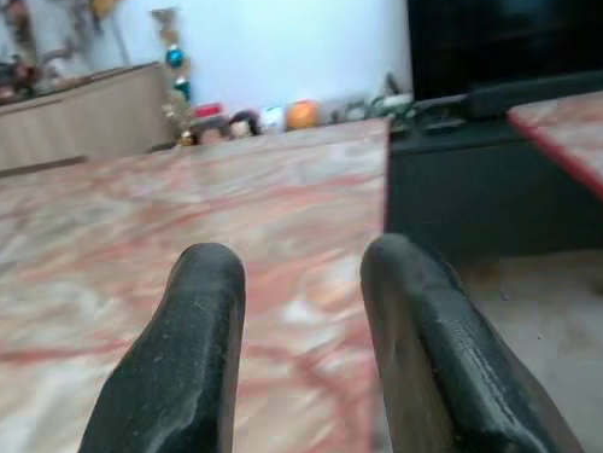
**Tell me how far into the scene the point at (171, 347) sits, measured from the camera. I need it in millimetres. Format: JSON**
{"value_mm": 63}

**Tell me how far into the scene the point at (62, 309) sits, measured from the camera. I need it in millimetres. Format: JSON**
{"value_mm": 484}

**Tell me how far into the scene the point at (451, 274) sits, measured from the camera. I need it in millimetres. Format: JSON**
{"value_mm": 87}

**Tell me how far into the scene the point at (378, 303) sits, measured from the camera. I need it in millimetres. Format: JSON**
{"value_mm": 96}

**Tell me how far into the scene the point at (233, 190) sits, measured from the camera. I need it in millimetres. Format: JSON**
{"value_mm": 757}

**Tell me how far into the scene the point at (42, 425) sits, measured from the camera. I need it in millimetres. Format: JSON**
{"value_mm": 330}

